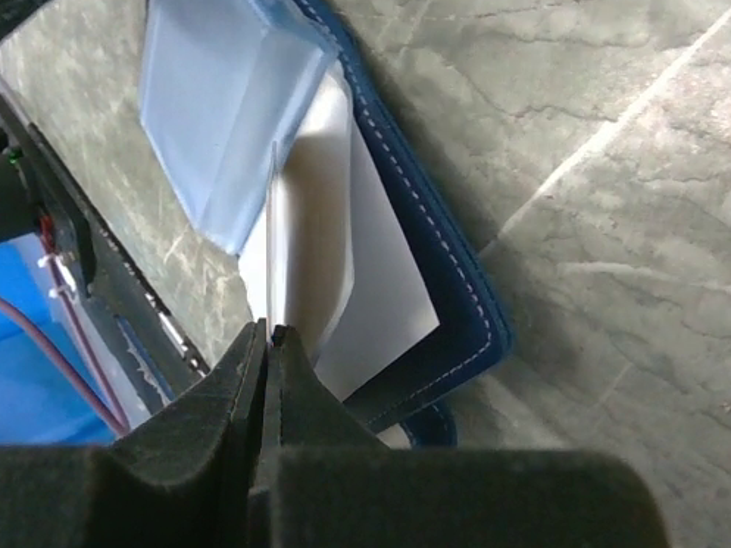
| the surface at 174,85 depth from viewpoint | 0.186m. |
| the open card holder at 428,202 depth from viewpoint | 0.132m. |
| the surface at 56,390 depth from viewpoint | 0.561m. |
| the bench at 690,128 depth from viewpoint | 0.094m. |
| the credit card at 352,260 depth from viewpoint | 0.149m. |
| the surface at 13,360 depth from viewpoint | 0.575m. |
